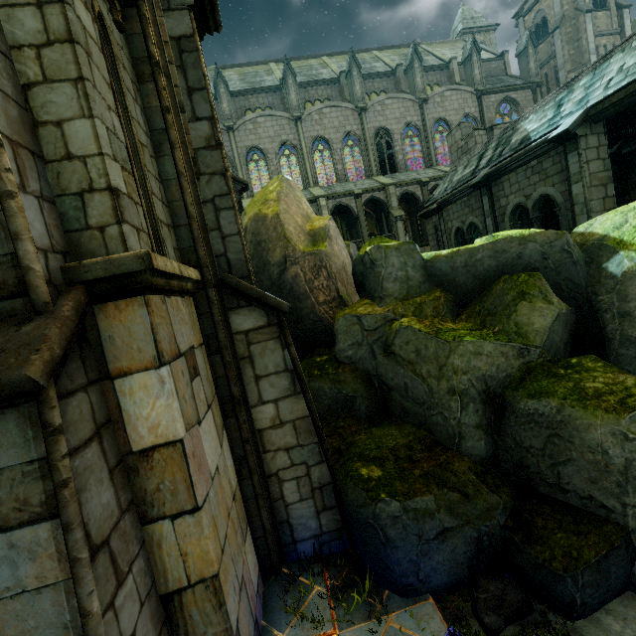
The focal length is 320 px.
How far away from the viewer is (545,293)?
181 inches

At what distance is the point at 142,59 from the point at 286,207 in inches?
188

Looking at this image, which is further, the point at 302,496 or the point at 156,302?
the point at 302,496

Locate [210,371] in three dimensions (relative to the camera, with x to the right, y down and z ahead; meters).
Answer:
(-1.38, 0.68, 4.07)

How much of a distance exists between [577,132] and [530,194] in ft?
7.86

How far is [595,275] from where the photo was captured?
16.4 feet

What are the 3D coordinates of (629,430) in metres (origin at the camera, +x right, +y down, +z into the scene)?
(3.13, 1.13, 3.20)

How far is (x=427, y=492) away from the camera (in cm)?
397

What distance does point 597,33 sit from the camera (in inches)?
1180

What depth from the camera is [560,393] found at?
369cm

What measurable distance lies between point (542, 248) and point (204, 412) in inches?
208

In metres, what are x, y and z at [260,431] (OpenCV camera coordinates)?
(-0.80, 1.59, 4.45)

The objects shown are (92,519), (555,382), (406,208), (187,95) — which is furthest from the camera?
(406,208)

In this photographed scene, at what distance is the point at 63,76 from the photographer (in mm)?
2434

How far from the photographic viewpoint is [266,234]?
7988 mm

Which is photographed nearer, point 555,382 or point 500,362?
point 555,382

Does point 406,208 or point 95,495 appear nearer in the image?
point 95,495

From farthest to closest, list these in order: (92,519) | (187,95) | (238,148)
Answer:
(238,148) > (187,95) > (92,519)

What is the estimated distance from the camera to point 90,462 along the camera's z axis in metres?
2.20

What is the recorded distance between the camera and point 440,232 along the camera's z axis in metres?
17.3

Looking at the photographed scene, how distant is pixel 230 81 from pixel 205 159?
37.0m

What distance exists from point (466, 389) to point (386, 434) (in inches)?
56.2

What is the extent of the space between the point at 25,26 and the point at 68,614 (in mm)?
4029
